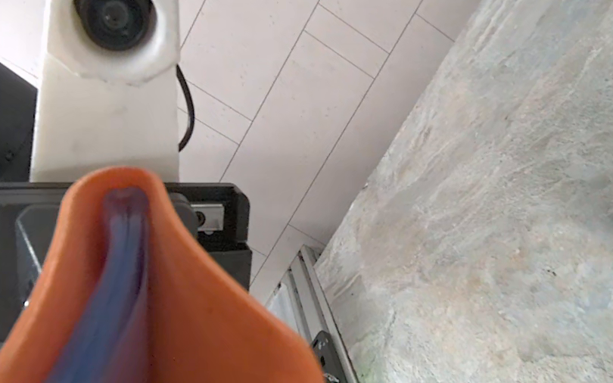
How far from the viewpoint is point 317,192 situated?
0.776 meters

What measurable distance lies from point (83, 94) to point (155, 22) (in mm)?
31

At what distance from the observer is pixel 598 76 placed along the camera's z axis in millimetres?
423

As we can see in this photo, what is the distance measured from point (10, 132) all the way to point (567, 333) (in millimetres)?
337

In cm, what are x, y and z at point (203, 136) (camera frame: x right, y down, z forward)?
(-15.4, -7.1, 72.7)

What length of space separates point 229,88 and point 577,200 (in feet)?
1.549

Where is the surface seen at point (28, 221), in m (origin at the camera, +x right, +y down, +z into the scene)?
(-0.081, 0.008, 0.141)

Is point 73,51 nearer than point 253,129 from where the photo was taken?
Yes

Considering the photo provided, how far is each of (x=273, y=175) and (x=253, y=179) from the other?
0.030 m

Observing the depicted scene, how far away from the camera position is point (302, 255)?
77.5 centimetres

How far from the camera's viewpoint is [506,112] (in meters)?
0.507

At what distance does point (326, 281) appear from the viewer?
673mm

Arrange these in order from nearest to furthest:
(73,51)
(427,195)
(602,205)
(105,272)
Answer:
(105,272)
(73,51)
(602,205)
(427,195)

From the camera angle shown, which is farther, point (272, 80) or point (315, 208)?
point (315, 208)

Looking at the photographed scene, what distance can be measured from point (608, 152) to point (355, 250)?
322mm

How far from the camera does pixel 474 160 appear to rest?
0.512m

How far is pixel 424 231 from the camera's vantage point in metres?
0.530

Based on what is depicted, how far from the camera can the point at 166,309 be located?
0.278 ft

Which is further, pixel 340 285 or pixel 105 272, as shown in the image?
pixel 340 285

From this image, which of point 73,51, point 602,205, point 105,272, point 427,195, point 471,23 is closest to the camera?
point 105,272

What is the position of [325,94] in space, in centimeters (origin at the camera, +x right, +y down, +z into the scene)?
(2.2, -12.7, 73.8)

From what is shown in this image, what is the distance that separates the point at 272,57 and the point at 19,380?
26.66 inches

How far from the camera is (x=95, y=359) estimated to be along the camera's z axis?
7.0cm
